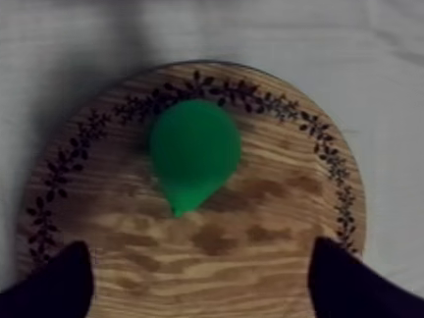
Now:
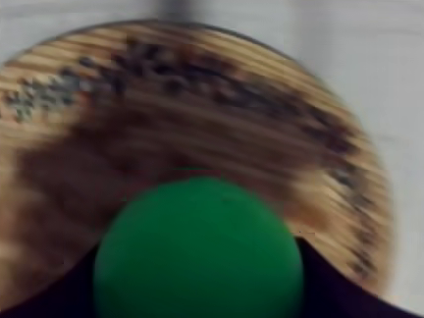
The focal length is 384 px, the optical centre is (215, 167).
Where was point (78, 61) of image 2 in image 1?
[165, 86]
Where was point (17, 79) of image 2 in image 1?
[124, 97]
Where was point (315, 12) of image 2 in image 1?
[305, 53]
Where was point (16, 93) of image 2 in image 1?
[123, 106]
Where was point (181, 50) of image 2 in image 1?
[228, 80]
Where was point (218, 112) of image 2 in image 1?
[250, 117]
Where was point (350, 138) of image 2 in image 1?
[331, 132]
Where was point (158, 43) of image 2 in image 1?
[215, 75]
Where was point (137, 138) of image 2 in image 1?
hidden
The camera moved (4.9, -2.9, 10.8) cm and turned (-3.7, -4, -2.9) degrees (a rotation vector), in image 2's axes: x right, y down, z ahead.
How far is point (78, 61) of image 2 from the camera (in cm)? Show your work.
Match in image 1: (165, 86)
Lens distortion: too large to triangulate
Estimated depth ≈ 16.2 cm
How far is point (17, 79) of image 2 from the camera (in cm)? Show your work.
Match in image 1: (124, 97)
Lens distortion: too large to triangulate
Estimated depth ≈ 15.8 cm
